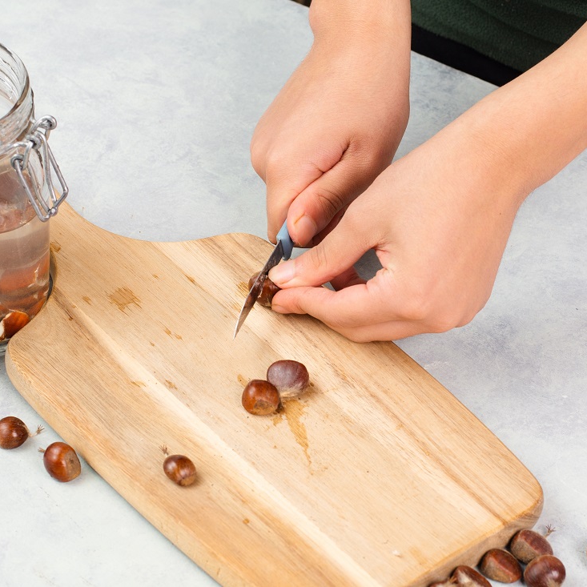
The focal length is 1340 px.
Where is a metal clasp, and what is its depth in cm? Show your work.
Position in the image: (47, 168)
Endpoints: (36, 122), (48, 219)
Size in the image = √((48 - 36)² + (219 - 122)²) = 98 px
Physical size ≈ 5.2 cm
Distance from the camera = focal length · physical size / size in the image = 1340 · 5.2 / 98 = 71.1 cm
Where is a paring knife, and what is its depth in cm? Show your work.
Position in the image: (262, 275)
Endpoints: (233, 336), (286, 223)
Size in the image = √((286 - 233)² + (336 - 223)²) = 125 px
Physical size ≈ 7.4 cm
Distance from the camera = focal length · physical size / size in the image = 1340 · 7.4 / 125 = 79.3 cm
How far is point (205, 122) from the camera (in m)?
0.95
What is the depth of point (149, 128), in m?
0.94
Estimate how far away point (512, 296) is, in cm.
84.6
